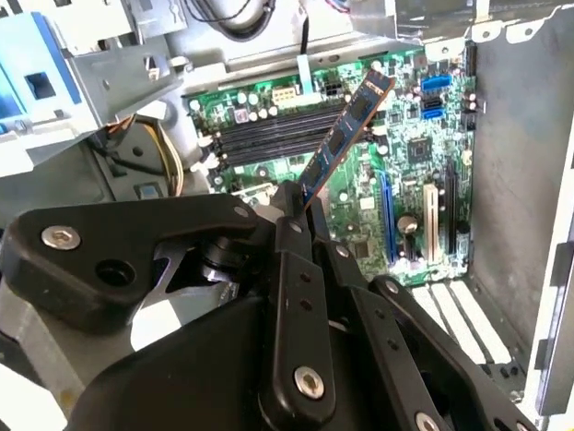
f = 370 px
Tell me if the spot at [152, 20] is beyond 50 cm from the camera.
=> No.
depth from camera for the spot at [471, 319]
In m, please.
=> About 0.353 m.
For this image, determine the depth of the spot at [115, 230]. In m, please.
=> About 0.078 m.
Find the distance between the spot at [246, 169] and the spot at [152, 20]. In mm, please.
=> About 143 mm.
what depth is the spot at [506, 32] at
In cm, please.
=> About 16.2 cm.
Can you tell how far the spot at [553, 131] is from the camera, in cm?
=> About 22.6 cm.
